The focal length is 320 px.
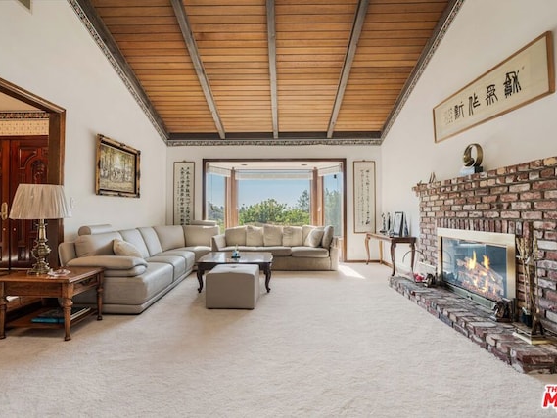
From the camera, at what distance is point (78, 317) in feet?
9.68

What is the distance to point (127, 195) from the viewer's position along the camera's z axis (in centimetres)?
516

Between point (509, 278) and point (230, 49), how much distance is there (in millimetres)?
4468

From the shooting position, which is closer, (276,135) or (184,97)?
(184,97)

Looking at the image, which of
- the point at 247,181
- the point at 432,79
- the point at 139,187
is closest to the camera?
the point at 432,79

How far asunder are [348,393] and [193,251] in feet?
13.9

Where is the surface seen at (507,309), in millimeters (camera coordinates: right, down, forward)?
(2018, 889, 2795)

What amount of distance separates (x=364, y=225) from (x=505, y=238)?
3865 mm

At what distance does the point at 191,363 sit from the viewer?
229 cm

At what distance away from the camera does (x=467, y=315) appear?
293 cm

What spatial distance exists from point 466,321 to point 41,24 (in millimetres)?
5107

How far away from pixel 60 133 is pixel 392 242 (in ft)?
15.3

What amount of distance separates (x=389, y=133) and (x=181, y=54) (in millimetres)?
4133

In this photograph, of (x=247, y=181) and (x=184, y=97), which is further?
(x=247, y=181)

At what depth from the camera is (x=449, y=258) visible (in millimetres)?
3947

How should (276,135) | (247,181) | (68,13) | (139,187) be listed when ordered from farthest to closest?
(247,181)
(276,135)
(139,187)
(68,13)

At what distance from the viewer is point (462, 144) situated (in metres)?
3.87

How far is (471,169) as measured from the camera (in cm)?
346

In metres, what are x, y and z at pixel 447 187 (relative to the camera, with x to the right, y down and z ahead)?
(2.05, -0.26, 3.84)

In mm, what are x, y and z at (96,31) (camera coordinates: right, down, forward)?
(-2450, -2383, 4223)

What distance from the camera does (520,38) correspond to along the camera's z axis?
2.92 m

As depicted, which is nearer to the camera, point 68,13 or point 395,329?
point 395,329

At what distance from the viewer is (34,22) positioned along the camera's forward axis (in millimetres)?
3211
